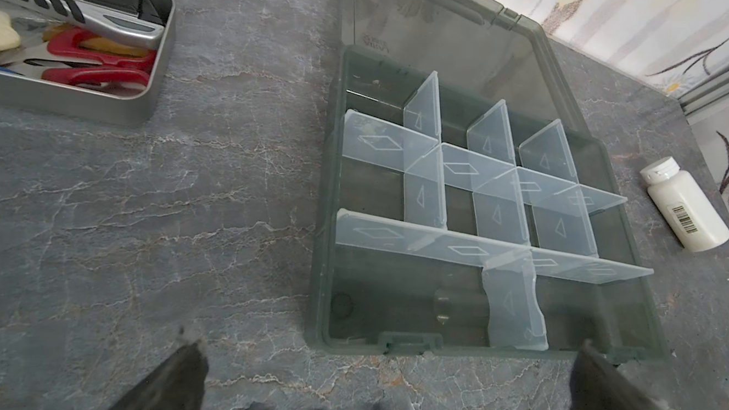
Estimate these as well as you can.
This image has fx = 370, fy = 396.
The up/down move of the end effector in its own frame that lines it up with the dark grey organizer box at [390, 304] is 11.6cm down.
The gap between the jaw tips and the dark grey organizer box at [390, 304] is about 16.9cm.
